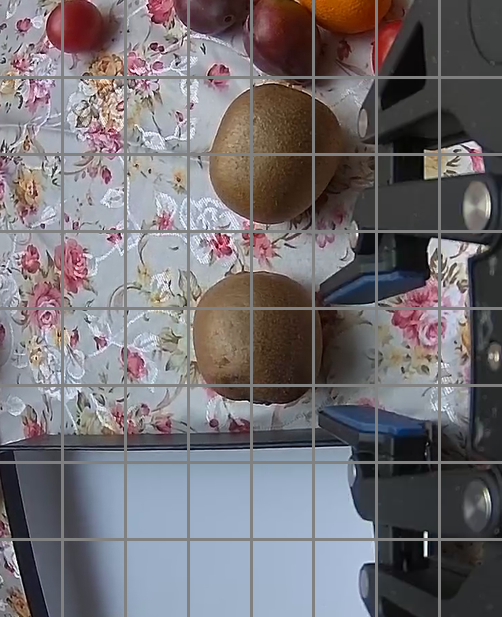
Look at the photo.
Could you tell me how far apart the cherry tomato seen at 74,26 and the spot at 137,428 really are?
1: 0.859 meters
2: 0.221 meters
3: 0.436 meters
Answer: 2
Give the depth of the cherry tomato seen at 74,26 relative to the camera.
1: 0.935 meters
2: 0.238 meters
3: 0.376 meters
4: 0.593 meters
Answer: 2
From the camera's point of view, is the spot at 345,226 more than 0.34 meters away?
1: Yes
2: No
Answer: 2
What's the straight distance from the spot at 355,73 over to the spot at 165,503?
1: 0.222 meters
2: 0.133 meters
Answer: 1
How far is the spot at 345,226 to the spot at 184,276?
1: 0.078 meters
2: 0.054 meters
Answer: 1
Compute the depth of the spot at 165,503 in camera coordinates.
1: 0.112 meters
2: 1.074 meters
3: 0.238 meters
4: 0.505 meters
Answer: 3
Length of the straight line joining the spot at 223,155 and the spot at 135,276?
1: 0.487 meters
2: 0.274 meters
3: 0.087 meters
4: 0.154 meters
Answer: 3
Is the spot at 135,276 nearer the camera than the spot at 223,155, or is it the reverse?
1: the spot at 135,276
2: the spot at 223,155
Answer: 2
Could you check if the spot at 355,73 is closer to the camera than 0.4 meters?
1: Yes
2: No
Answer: 1
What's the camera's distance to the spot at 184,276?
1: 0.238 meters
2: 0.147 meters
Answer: 1
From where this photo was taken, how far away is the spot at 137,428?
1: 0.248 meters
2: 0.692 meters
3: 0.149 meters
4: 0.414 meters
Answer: 1
